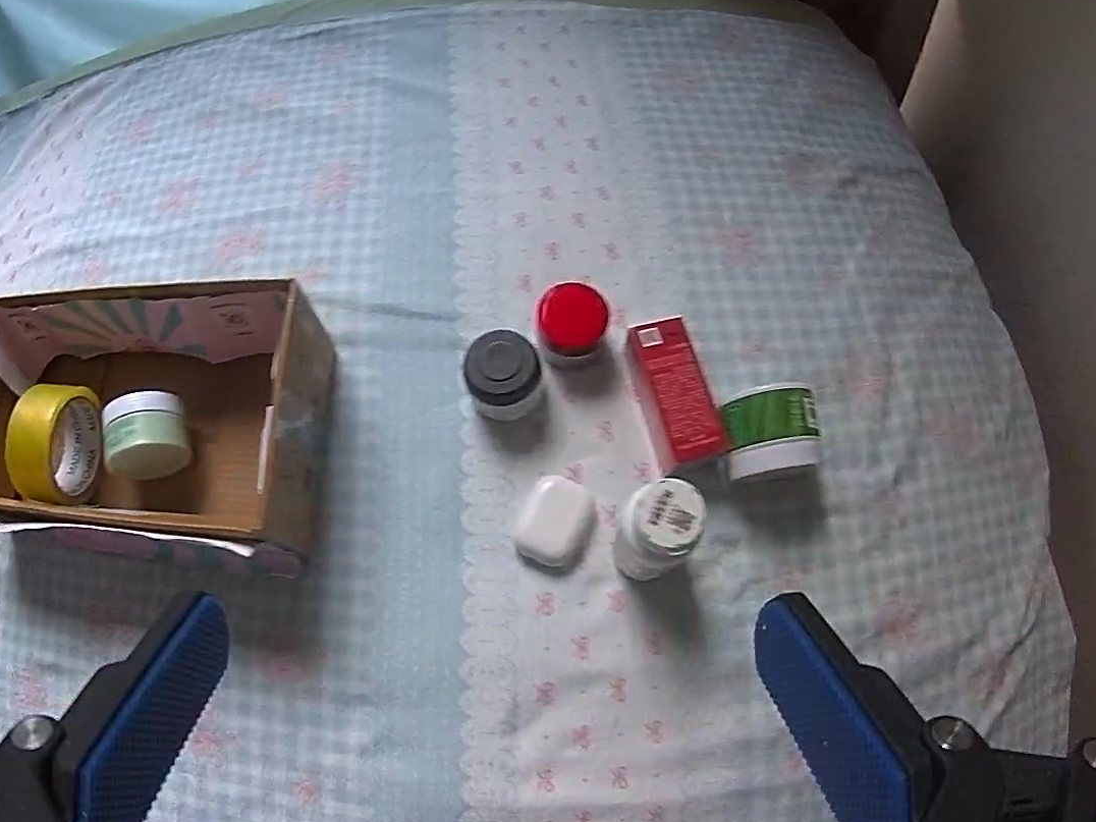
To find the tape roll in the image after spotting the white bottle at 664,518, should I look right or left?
Left.
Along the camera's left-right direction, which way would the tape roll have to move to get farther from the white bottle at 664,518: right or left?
Left.
